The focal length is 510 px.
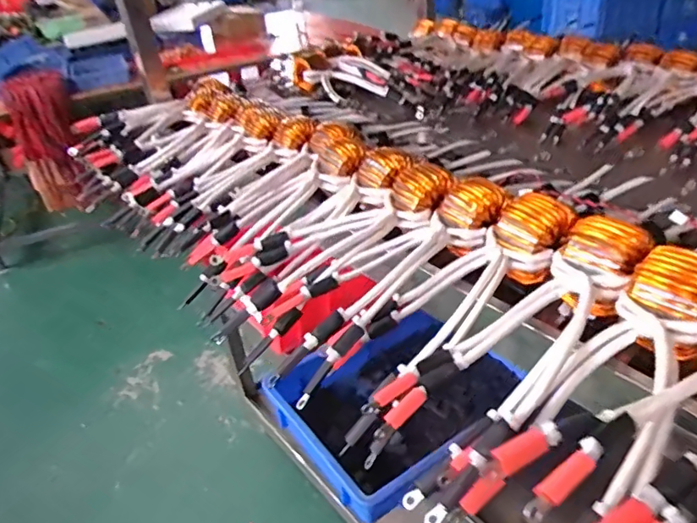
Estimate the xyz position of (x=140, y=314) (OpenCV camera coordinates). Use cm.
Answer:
(-91.5, 23.3, 225.6)

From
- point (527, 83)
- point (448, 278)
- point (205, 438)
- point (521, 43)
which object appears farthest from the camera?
point (205, 438)

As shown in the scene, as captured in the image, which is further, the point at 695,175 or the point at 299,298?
the point at 695,175

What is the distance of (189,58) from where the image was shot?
2525 millimetres

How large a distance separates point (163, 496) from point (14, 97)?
1260mm

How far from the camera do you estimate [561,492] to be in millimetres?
275

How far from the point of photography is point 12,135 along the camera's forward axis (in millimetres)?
2406

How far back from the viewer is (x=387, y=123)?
82.2 centimetres

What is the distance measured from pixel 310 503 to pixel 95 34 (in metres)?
2.09

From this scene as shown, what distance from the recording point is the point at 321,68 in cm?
111.3

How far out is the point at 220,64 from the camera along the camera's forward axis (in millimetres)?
2484

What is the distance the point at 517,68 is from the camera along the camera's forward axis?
101.8cm

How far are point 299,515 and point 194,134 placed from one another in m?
0.94

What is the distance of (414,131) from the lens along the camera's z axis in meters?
0.81

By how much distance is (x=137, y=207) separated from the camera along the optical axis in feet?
2.46

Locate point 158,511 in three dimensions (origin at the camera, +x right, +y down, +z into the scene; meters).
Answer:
(-0.494, 0.651, 1.334)

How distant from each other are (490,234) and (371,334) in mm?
159

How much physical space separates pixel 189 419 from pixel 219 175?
102.5 cm

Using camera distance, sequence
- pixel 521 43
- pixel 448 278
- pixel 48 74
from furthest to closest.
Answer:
pixel 48 74 > pixel 521 43 > pixel 448 278

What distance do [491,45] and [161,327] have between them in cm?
166.4

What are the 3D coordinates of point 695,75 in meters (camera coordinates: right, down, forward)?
(0.579, -0.310, 0.854)

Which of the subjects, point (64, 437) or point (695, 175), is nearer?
point (695, 175)

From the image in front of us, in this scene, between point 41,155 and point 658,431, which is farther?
point 41,155
